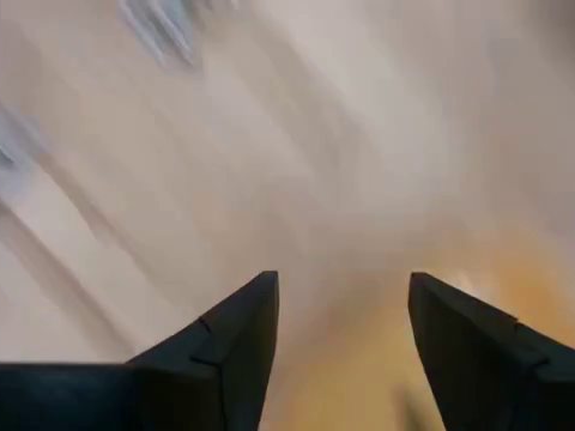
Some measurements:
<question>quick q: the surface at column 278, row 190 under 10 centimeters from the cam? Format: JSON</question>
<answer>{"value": false}</answer>
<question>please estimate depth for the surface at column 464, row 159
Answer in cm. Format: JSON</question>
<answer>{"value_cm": 27.2}</answer>
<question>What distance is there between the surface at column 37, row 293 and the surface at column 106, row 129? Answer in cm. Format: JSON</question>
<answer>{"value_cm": 13.1}</answer>
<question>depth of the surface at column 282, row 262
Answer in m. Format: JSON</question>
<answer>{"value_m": 0.283}</answer>
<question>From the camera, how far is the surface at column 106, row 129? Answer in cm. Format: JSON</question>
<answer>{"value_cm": 28.8}</answer>
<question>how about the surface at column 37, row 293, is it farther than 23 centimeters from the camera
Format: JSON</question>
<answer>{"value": true}</answer>
